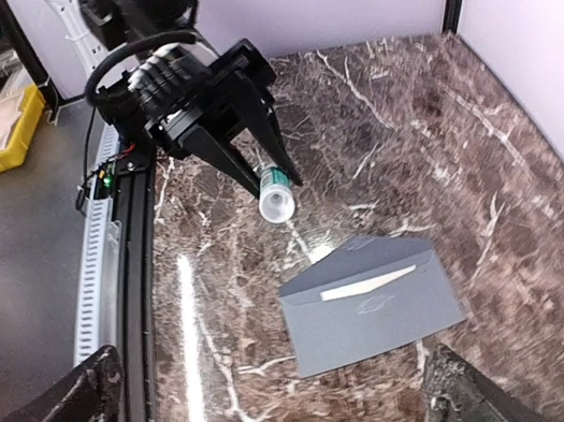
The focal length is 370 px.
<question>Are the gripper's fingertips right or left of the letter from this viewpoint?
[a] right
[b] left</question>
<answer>b</answer>
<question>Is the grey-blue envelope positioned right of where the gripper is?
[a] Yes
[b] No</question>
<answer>a</answer>
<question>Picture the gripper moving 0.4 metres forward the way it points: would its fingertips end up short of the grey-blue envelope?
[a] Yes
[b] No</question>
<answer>b</answer>
